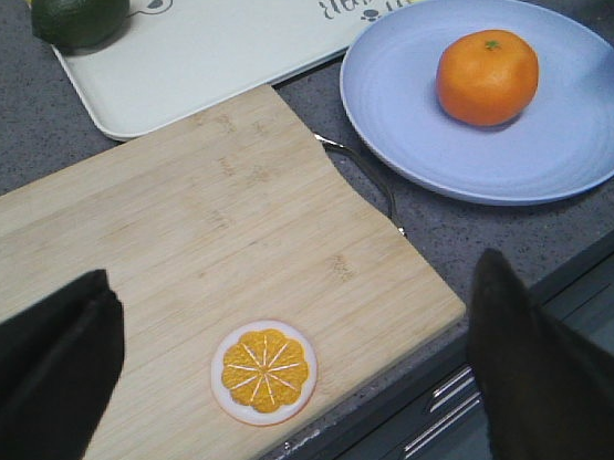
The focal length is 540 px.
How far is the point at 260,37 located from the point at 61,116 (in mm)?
185

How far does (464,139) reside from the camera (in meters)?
0.415

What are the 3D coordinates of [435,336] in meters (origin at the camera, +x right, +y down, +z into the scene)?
(0.075, 0.062, 0.322)

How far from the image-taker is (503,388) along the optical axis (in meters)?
0.095

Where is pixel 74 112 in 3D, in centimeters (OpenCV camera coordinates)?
(-19.1, -9.7, 44.3)

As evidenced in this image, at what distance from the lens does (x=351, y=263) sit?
0.343 metres

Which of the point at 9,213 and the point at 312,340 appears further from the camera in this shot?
the point at 9,213

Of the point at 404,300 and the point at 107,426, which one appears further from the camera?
the point at 404,300

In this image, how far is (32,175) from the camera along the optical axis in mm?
408

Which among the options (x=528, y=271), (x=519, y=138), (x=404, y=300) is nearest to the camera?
(x=404, y=300)

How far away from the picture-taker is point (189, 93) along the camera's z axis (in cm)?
45.0

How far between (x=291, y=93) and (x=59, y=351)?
39.3cm

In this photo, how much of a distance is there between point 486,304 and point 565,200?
1.056 ft

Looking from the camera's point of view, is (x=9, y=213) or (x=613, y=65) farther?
(x=613, y=65)

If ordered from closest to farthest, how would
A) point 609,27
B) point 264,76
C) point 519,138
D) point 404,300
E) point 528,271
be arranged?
point 404,300 → point 528,271 → point 519,138 → point 264,76 → point 609,27

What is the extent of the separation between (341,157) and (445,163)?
3.05 inches

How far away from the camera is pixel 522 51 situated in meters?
0.383

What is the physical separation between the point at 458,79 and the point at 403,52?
0.095 metres

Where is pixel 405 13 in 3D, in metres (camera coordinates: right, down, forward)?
(0.086, -0.188, 0.463)

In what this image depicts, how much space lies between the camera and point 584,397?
0.247ft

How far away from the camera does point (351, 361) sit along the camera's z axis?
31.0 cm

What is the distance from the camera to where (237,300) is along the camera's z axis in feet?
1.086

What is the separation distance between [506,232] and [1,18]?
1.642ft
